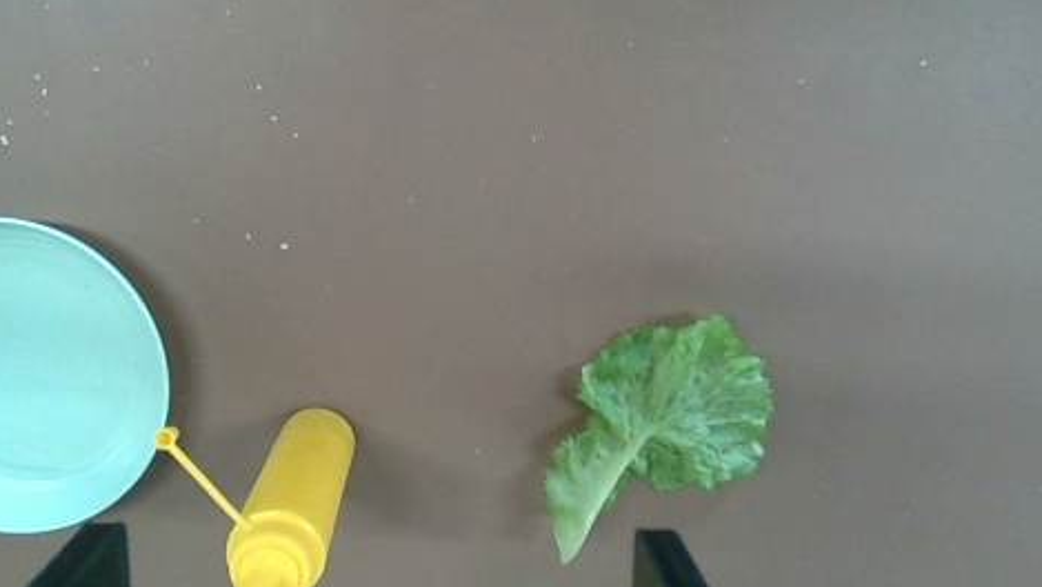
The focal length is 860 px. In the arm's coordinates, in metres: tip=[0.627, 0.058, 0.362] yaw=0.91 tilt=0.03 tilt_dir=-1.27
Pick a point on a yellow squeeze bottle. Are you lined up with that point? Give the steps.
Yellow squeeze bottle: pixel (278, 543)
Spot straight below the gripper: (430, 252)
Offset right in the picture: about -0.068 m
Offset up in the picture: about -0.111 m
Picture right, in the arm's axes = (cos(yaw), sin(yaw)) = (cos(0.91), sin(0.91)) = (0.614, 0.790)
Picture up, in the arm's axes = (-sin(yaw), cos(yaw)) = (-0.790, 0.614)
Move = offset right * picture right + offset up * picture up = -0.068 * (0.614, 0.790) + (-0.111) * (-0.790, 0.614) = (0.046, -0.122) m
Target = tip + move = (0.627, 0.058) + (0.046, -0.122) = (0.673, -0.064) m
Distance to move = sqrt(0.046^2 + (-0.122)^2) = 0.130 m
Lined up (within 0.02 m)? 0.130 >= 0.02, so no
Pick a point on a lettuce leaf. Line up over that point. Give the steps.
Lettuce leaf: pixel (678, 396)
Spot straight below the gripper: (430, 252)
Offset right in the picture: about 0.149 m
Offset up in the picture: about -0.088 m
Picture right, in the arm's axes = (cos(yaw), sin(yaw)) = (cos(0.91), sin(0.91)) = (0.614, 0.790)
Picture up, in the arm's axes = (-sin(yaw), cos(yaw)) = (-0.790, 0.614)
Move = offset right * picture right + offset up * picture up = 0.149 * (0.614, 0.790) + (-0.088) * (-0.790, 0.614) = (0.161, 0.064) m
Target = tip + move = (0.627, 0.058) + (0.161, 0.064) = (0.788, 0.122) m
Distance to move = sqrt(0.161^2 + 0.064^2) = 0.173 m
Lined up before the move (within 0.02 m)? 0.173 >= 0.02, so no
